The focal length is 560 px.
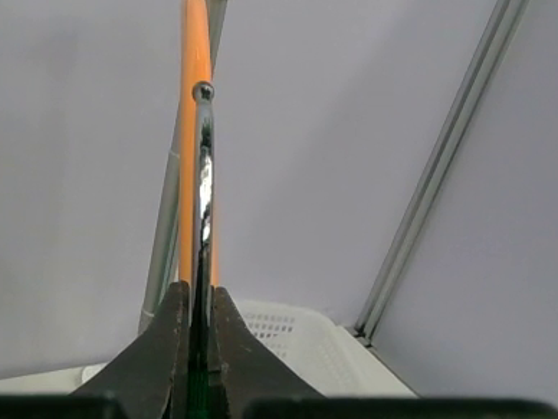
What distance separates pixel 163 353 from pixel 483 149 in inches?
35.25

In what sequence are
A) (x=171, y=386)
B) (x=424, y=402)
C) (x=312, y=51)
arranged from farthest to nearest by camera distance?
(x=312, y=51)
(x=171, y=386)
(x=424, y=402)

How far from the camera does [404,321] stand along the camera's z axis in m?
1.031

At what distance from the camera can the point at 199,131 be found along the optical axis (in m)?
0.178

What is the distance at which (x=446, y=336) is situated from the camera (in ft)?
3.161

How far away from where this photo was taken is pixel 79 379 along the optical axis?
0.702 metres

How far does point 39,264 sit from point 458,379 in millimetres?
689

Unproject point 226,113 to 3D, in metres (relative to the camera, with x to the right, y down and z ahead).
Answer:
(-0.065, -0.116, 0.681)

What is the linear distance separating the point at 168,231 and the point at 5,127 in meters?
0.235

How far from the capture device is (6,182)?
1.821 ft

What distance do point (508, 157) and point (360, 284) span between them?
320 mm

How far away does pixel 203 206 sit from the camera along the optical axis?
0.163m

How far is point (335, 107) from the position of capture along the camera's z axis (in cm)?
78.3

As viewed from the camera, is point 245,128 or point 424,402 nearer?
point 424,402

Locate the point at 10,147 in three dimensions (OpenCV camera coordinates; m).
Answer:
(-0.271, -0.063, 0.541)

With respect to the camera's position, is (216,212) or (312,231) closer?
(216,212)

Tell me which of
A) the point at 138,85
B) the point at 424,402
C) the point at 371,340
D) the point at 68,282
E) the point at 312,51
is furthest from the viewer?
the point at 371,340

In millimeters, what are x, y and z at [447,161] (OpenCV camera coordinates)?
(271, -76, 952)

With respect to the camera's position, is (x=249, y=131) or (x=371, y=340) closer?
(x=249, y=131)

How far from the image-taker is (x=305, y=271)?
91.3 cm

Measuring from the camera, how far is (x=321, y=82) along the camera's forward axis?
0.746 meters

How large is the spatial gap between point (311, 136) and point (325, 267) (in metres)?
0.256

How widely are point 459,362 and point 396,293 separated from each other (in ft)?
0.534
